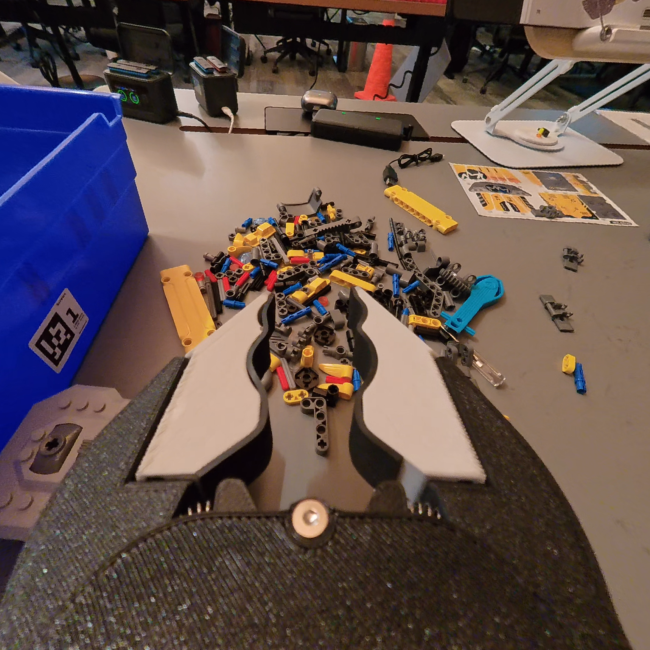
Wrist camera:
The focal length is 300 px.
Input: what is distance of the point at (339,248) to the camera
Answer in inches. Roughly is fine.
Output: 11 inches
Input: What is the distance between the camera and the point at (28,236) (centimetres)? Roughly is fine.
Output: 14 centimetres
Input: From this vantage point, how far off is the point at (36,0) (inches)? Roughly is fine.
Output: 44 inches
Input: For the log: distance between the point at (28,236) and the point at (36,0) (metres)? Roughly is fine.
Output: 1.83 metres
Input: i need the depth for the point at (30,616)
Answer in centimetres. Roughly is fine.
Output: 4 centimetres
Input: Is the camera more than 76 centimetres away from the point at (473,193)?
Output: no
